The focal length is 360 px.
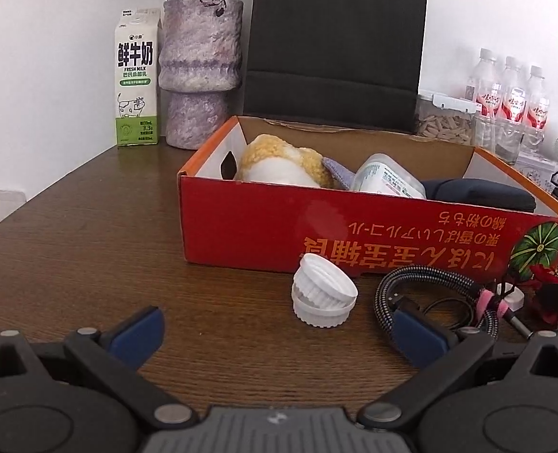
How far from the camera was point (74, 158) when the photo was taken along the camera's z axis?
67.6cm

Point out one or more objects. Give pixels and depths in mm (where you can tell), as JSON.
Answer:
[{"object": "clip", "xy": [543, 279], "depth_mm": 205}, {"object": "cable", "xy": [430, 284]}, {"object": "cap", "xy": [323, 298], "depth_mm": 204}]

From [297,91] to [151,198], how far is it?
0.866 ft

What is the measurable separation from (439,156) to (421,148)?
0.096 feet

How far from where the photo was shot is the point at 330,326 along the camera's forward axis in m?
0.214

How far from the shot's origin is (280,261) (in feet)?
0.846

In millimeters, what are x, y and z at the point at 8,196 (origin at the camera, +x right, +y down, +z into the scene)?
(-699, -75, 728)

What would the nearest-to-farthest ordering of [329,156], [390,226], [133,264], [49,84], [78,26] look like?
[390,226]
[133,264]
[329,156]
[78,26]
[49,84]

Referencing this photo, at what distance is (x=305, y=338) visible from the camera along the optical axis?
20.7 cm

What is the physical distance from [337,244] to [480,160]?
294mm

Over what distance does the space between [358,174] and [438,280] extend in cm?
11.0

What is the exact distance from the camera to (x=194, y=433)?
5.3cm

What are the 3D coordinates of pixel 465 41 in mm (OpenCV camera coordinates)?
(341, -336, 524)

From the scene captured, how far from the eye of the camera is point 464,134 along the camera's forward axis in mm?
496

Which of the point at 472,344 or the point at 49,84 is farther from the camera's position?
the point at 49,84

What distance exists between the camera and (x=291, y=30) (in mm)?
456

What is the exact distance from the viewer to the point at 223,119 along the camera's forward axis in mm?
545

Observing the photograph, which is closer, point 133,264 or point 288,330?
point 288,330
